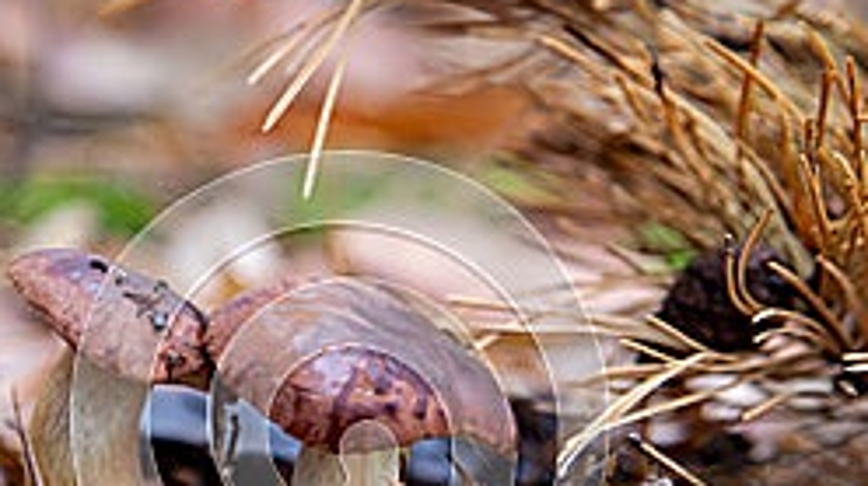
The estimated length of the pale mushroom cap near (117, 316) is 4.1cm.
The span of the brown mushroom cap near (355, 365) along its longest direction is 5.7cm.
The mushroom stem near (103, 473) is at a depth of 55.5cm.
